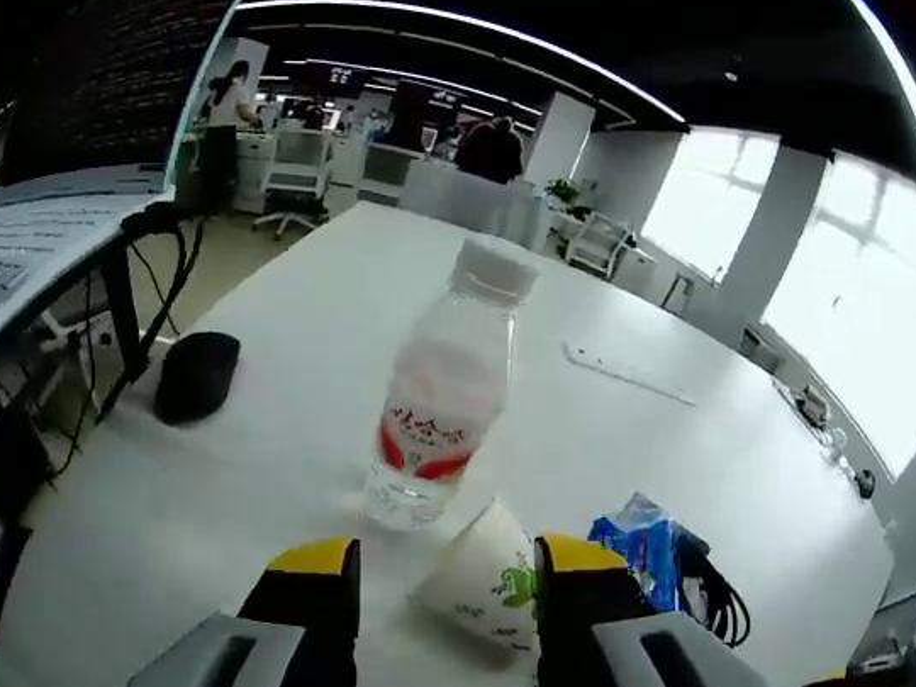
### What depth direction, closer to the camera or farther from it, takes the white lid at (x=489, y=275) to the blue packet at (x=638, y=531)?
Farther

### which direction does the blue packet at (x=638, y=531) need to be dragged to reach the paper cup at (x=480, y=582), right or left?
Left

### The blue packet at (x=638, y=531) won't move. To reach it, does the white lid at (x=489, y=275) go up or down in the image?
Down

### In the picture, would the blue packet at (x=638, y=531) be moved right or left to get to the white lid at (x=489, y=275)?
Left

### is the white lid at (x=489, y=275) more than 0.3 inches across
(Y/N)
Y

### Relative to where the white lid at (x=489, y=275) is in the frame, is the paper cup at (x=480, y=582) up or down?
Down

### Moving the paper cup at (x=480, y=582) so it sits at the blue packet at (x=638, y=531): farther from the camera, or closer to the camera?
Farther

